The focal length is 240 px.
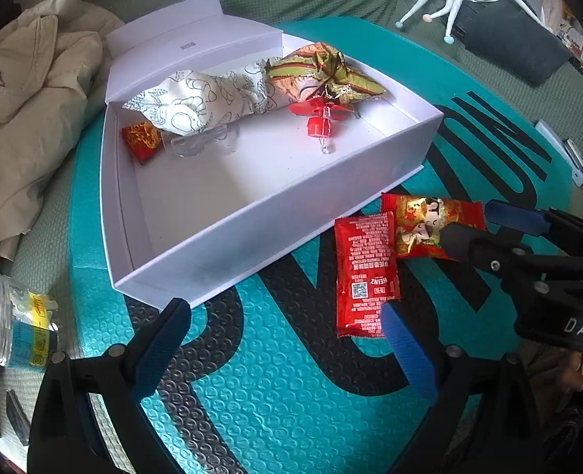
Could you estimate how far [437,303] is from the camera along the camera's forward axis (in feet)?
0.421

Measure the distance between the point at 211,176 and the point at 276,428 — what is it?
7.01 inches

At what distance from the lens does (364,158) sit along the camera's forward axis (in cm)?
11.4

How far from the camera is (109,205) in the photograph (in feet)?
0.354

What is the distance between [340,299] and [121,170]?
0.183 meters

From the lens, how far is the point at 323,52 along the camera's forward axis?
13.1cm

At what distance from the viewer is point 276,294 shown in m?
0.138

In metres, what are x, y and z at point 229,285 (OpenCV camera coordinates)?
(-0.036, 0.029, 0.136)

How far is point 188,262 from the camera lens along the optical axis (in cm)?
9.8

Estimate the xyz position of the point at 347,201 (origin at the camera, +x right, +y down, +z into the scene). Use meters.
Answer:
(0.034, -0.022, 0.143)

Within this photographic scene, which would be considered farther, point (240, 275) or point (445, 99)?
point (445, 99)

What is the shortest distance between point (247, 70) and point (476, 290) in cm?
25.9

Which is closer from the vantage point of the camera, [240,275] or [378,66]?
[240,275]

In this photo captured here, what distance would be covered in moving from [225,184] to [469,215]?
6.98 inches

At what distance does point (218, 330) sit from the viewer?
129mm

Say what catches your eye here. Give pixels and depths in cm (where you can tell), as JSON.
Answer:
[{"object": "glass jar", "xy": [9, 318]}, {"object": "red snack packet", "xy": [423, 222], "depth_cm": 13.7}, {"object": "open white box", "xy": [256, 229], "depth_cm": 10.8}, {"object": "red ketchup packet", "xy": [365, 268], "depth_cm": 13.1}, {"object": "teal mat", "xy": [294, 389], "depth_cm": 11.2}]

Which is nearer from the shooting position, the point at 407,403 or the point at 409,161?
the point at 407,403

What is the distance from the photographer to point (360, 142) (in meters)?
0.188
